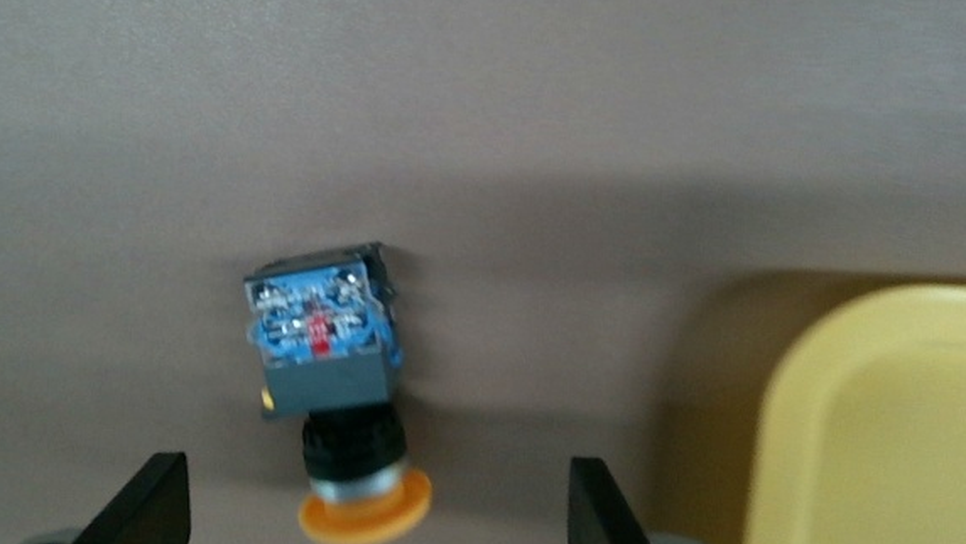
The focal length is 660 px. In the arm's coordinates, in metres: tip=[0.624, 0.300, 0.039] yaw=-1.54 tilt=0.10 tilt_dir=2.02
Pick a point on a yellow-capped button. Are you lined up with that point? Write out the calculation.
Yellow-capped button: pixel (328, 379)
Where the gripper would land: (394, 444)
Offset right in the image ≈ -0.016 m
Offset up in the image ≈ 0.021 m
Image right, in the arm's axes = (cos(yaw), sin(yaw)) = (cos(-1.54), sin(-1.54)) = (0.031, -1.000)
Image up, in the arm's axes = (-sin(yaw), cos(yaw)) = (1.000, 0.031)
Move = offset right × image right + offset up × image up = -0.016 × (0.031, -1.000) + 0.021 × (1.000, 0.031) = (0.021, 0.017) m
New position = tip + move = (0.624, 0.300) + (0.021, 0.017) = (0.645, 0.317) m
Length of the move = √(0.021² + 0.017²) = 0.027 m
Lined up (within 0.02 m)? 0.027 ≥ 0.02, so no
